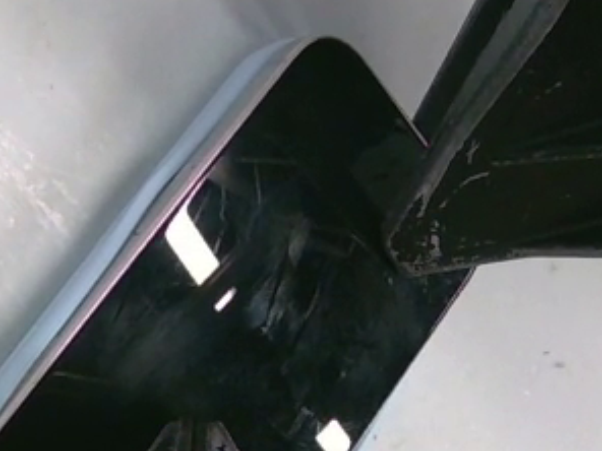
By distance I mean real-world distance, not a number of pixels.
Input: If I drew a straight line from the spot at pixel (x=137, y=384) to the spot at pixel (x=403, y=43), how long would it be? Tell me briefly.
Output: Looks like 10.9 cm.
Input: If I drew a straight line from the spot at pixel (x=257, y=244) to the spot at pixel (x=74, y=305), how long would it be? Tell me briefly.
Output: Looks like 3.9 cm.
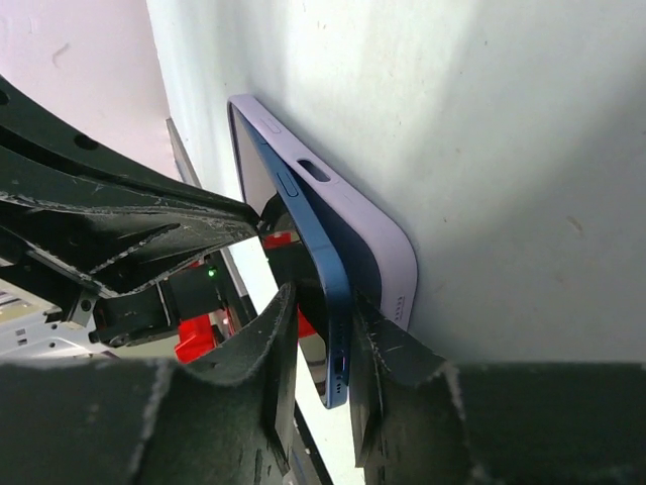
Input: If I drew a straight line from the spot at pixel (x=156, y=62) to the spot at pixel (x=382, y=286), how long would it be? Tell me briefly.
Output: Looks like 59.9 cm.
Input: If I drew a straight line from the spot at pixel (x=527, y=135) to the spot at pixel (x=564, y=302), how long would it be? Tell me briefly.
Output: Looks like 3.3 cm.
